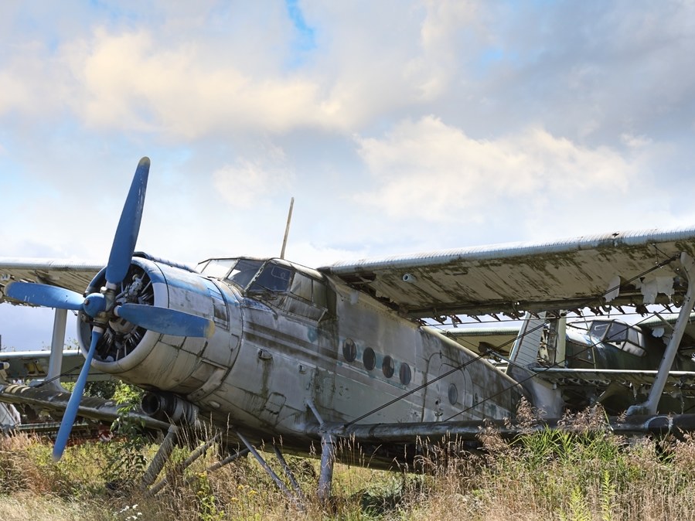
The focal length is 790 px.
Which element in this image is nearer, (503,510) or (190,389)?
(503,510)

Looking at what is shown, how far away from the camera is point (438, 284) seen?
36.5ft

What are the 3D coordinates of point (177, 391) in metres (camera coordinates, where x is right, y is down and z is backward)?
(-1.99, 1.53, -9.20)

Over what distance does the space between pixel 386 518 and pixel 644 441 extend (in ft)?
9.27

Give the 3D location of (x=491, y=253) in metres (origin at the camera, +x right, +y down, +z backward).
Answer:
(1.82, -0.09, -10.11)

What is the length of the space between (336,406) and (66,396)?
15.1 ft

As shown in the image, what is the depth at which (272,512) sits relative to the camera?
7994 mm

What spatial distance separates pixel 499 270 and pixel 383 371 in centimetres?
222

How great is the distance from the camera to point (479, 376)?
13269 mm

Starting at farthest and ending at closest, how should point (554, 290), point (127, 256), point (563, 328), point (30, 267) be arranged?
point (563, 328)
point (30, 267)
point (554, 290)
point (127, 256)

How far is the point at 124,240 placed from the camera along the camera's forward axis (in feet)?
28.8

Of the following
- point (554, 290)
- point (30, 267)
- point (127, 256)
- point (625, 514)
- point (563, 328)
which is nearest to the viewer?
point (625, 514)

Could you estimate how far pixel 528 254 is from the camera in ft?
32.5

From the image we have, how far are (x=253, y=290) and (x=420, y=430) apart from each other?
2660 mm

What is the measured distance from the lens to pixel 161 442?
10.9 m

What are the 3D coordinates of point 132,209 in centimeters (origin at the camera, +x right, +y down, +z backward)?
(-248, -59, -905)

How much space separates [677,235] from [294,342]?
4.69m

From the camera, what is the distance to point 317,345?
34.0ft

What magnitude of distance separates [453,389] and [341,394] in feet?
8.56

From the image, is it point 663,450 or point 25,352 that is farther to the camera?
point 25,352

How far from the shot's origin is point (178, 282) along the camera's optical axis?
28.9ft

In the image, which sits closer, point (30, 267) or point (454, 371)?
point (454, 371)

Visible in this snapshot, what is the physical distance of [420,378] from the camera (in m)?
12.0
